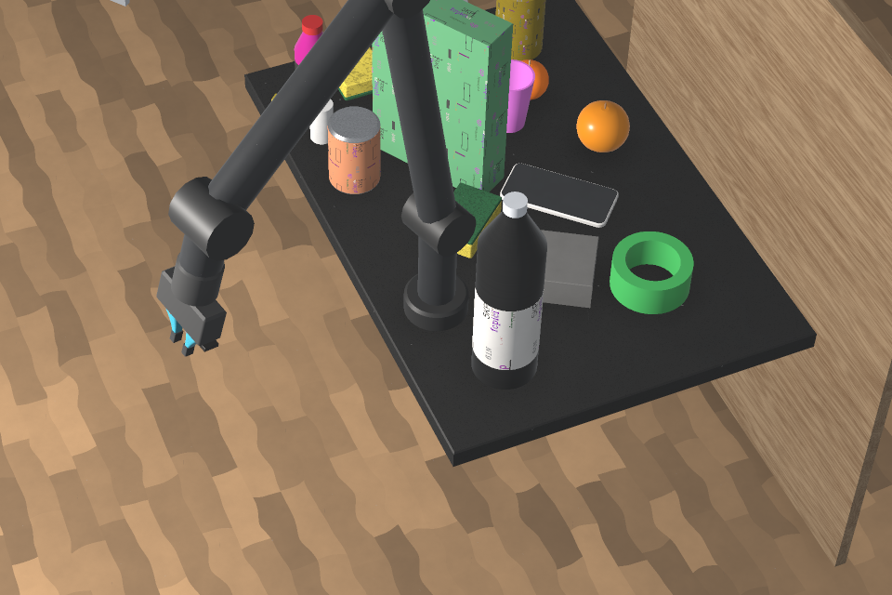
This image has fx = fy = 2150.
Looking at this photo, what's the depth of the bottle at column 508, row 297? Use a full sentence.
Along the camera's viewing axis, the bottle at column 508, row 297 is 2.70 m out.

Is it more than 4.2 m from the camera to the phone at column 562, row 194? Return a boolean.
false

the camera and the can at column 354, row 150 less than 6 m apart? Return a boolean.
true

How far does pixel column 268, row 166 lie from the point of view of this shot? Use a full sentence.
From the viewpoint of this photo, pixel column 268, row 166 is 2.42 m away.

What's the straight distance from the bottle at column 508, row 297 over to the can at column 354, row 150? Use a full sentence.
Taking depth into account, the bottle at column 508, row 297 and the can at column 354, row 150 are 0.42 m apart.

Do you think pixel column 60, row 0 or pixel column 782, row 447 is closer to the camera? Use a full sentence.
In the depth comparison of pixel column 60, row 0 and pixel column 782, row 447, the closer one is pixel column 782, row 447.

